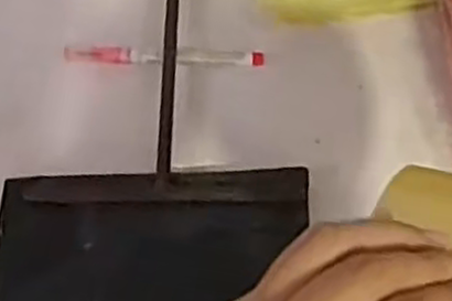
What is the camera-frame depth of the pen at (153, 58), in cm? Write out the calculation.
Edges: (64, 55), (265, 58)
Physical size across the view ≈ 14.2 cm
Apparent size = √((265 - 64)² + (58 - 55)²) = 201 px
Focal length ≈ 820 px
Depth = focal length · physical size / apparent size = 820 · 14.2 / 201 = 57.9 cm
